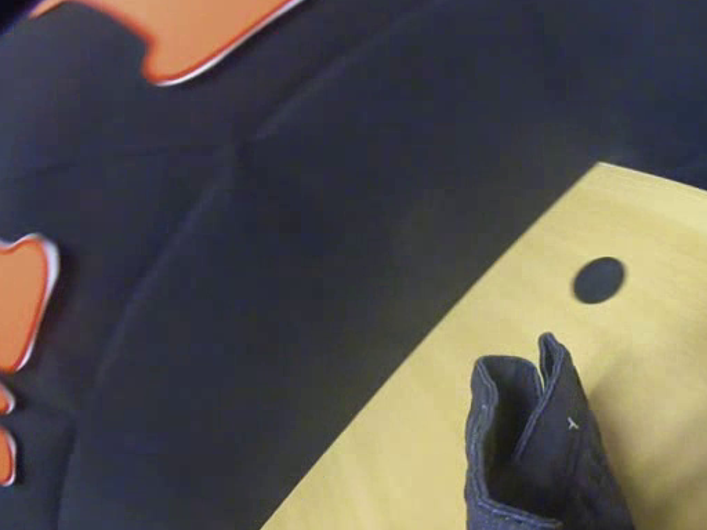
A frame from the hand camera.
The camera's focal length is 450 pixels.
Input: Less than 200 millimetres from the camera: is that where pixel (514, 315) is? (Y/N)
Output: N.
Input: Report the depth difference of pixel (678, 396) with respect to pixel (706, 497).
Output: Around 61 millimetres.
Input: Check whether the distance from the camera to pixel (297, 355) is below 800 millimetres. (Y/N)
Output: Y.
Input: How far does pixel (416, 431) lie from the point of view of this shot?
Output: Around 423 millimetres.
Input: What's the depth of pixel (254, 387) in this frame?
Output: Around 497 millimetres.
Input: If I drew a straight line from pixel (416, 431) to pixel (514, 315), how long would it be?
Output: Around 170 millimetres.
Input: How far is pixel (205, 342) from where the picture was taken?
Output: Around 452 millimetres.
